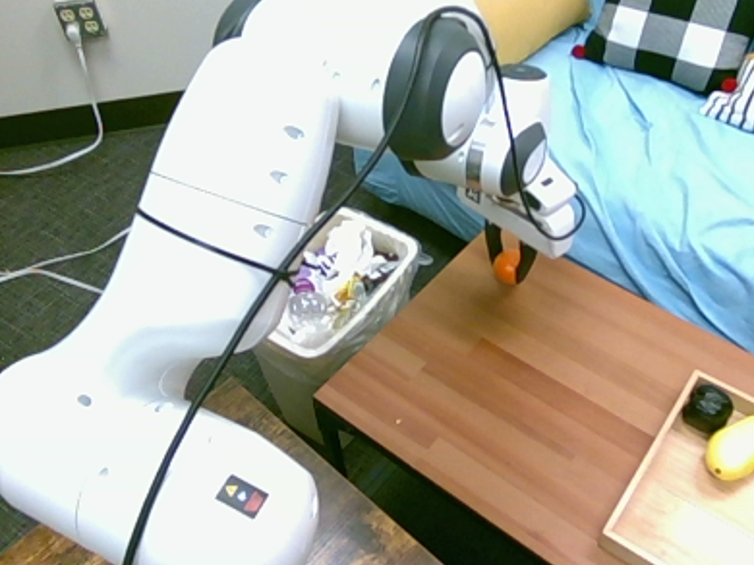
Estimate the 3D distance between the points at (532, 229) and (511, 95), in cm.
21.3
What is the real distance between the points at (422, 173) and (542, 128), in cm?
16.1
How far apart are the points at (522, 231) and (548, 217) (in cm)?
7.1
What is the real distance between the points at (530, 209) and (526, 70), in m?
0.189
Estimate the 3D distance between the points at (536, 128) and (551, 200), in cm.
11.7
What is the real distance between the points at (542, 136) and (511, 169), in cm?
6.7
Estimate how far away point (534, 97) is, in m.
0.960
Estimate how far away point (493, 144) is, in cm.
92.7
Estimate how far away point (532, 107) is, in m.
0.960
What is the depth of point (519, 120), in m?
0.941
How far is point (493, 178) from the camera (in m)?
0.938
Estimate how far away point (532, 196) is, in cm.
103.3
